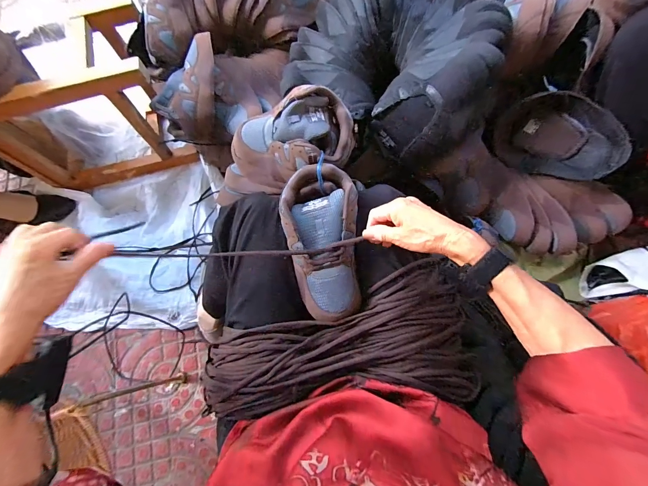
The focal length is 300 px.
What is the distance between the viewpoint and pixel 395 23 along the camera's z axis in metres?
0.58

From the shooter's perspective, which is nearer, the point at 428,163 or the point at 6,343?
the point at 6,343

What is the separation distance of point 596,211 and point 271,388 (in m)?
0.75

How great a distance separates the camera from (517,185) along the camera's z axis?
66.1 centimetres

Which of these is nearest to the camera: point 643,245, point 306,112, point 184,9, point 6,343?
point 6,343

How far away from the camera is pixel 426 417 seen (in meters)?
0.36

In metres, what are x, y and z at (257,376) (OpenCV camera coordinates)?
(-0.083, 0.166, 0.373)

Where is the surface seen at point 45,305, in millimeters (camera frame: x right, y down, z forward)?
(-260, 58, 280)

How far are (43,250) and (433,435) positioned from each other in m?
0.44

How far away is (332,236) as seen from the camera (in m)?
0.41

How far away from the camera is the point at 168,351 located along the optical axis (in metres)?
0.74

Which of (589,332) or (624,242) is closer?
(589,332)

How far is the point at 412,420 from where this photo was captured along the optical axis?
1.112 ft

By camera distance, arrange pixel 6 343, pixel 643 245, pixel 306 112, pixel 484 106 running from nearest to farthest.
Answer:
pixel 6 343 < pixel 306 112 < pixel 484 106 < pixel 643 245

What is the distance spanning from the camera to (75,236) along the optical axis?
0.32 m

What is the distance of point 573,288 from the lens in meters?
0.74

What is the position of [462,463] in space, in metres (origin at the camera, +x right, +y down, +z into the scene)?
(0.135, 0.214, 0.292)

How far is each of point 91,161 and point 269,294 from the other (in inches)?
29.73

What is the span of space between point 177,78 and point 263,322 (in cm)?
56.1

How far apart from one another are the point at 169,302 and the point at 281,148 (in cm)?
51.4

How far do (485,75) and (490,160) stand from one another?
211 mm

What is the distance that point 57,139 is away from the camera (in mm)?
764
